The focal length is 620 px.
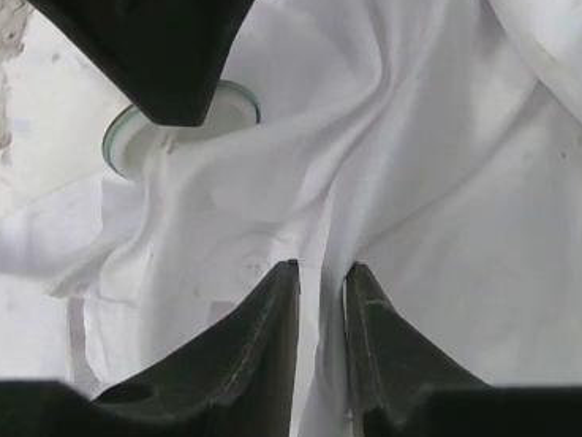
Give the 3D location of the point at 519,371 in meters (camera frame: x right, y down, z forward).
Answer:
(0.085, 0.057, 0.224)

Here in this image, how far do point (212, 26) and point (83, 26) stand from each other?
0.025 meters

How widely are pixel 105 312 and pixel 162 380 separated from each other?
0.507 feet

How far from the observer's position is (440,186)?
222mm

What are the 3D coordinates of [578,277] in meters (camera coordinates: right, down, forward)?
(0.107, 0.022, 0.222)

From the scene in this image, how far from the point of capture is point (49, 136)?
0.300 metres

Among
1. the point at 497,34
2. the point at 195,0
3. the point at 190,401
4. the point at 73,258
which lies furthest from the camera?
the point at 73,258

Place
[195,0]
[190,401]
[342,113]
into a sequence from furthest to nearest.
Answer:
[342,113], [195,0], [190,401]

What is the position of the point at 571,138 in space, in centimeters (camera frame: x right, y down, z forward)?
(10.7, -3.0, 22.6)

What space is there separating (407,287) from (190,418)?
18.3 cm

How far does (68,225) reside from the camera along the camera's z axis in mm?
287

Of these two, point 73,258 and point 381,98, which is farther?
point 73,258

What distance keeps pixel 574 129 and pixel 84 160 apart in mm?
213

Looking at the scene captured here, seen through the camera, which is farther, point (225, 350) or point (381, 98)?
point (381, 98)

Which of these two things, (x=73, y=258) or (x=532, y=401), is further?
(x=73, y=258)

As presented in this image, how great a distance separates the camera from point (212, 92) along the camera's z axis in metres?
0.147

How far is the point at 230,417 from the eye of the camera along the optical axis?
0.067 meters

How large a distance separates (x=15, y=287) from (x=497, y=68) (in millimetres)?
206

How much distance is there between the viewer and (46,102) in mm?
303

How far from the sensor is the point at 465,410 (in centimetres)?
3.2

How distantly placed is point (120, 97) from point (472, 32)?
0.162 metres

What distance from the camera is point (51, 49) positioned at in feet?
1.004

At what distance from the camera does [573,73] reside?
21.9 cm
